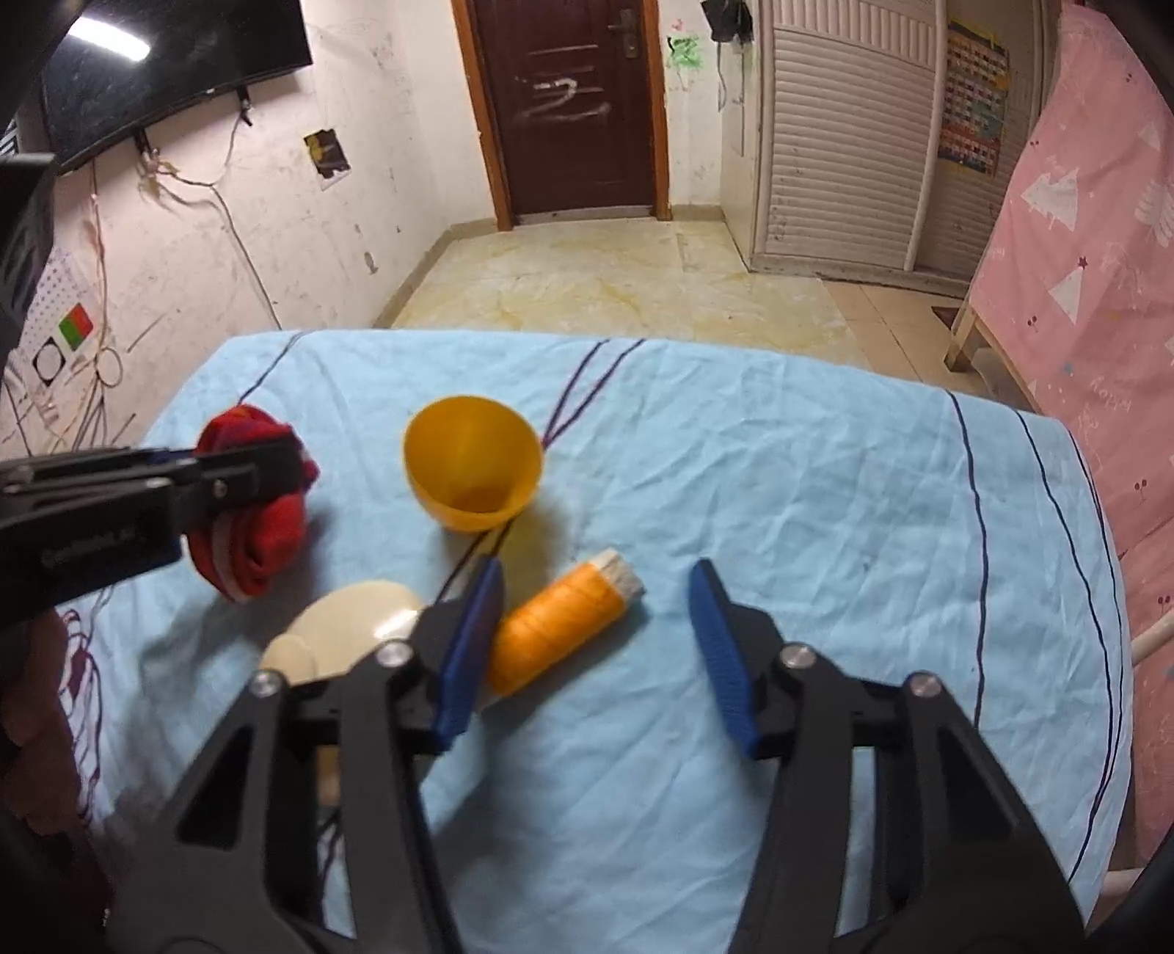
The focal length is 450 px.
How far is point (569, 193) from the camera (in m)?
2.027
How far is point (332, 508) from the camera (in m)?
0.155
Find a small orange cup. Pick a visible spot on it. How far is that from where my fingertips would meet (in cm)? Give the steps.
Where the fingertips would meet: at (598, 587), depth ≈ 12.9 cm
Small orange cup: at (470, 452), depth ≈ 13.7 cm
Ahead = object depth − fingertip depth = 13.7 − 12.9 = 0.8 cm
Right of the fingertips ≈ -4.0 cm
Down from the fingertips ≈ -4.0 cm
Straight-line distance = √(ahead² + right² + down²) = √(0.8² + (-4.0)² + (-4.0)²) = 5.7 cm
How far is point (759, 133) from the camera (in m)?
1.198
